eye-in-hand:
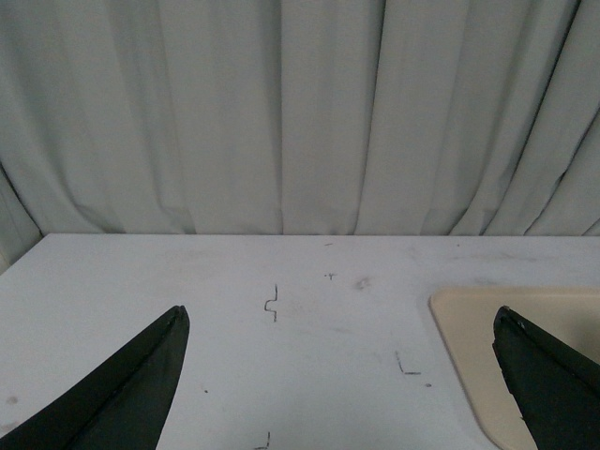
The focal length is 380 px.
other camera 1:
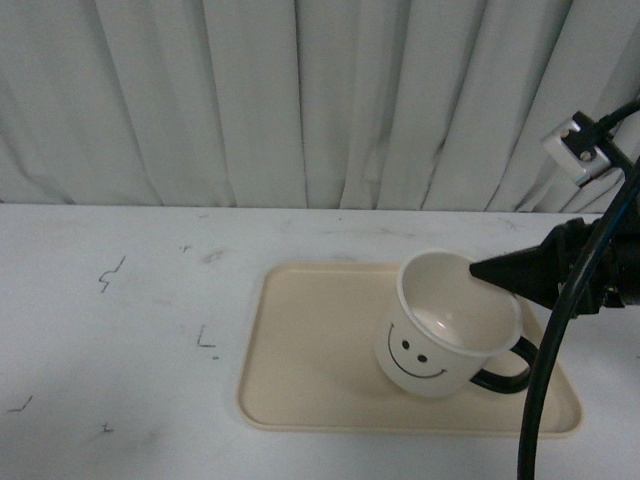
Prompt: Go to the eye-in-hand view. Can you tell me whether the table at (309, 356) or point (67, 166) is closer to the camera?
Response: The table at (309, 356)

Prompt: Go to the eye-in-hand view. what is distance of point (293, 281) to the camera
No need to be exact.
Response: 21 inches

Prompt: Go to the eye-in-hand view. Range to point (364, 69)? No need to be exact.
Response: 18 inches

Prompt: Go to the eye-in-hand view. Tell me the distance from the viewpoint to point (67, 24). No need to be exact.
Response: 17 inches

